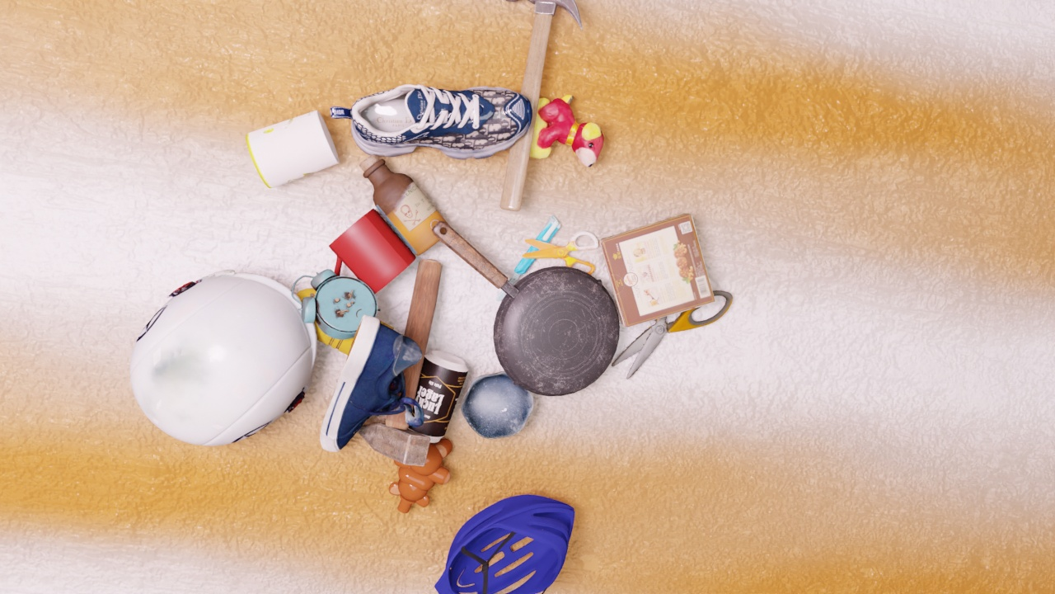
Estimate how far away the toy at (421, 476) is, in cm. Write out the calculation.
Opposite edges: (390, 484), (451, 451)
Physical size across the view ≈ 10.9 cm
Size in the image = √((451 - 390)² + (484 - 451)²) = 69 px
Focal length ≈ 760 px
Distance from the camera = focal length · physical size / size in the image = 760 · 10.9 / 69 = 120.1 cm
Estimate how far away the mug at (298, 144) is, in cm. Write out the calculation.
Opposite edges: (253, 163), (330, 134)
Physical size across the view ≈ 11.7 cm
Size in the image = √((330 - 253)² + (163 - 134)²) = 82 px
Distance from the camera = focal length · physical size / size in the image = 760 · 11.7 / 82 = 108.4 cm
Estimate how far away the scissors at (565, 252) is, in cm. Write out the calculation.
Opposite edges: (523, 254), (594, 272)
Physical size across the view ≈ 11.3 cm
Size in the image = √((594 - 523)² + (272 - 254)²) = 73 px
Distance from the camera = focal length · physical size / size in the image = 760 · 11.3 / 73 = 117.6 cm
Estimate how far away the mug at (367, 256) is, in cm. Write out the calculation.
Opposite edges: (350, 226), (394, 278)
Physical size across the view ≈ 10.0 cm
Size in the image = √((394 - 350)² + (278 - 226)²) = 68 px
Distance from the camera = focal length · physical size / size in the image = 760 · 10.0 / 68 = 111.8 cm
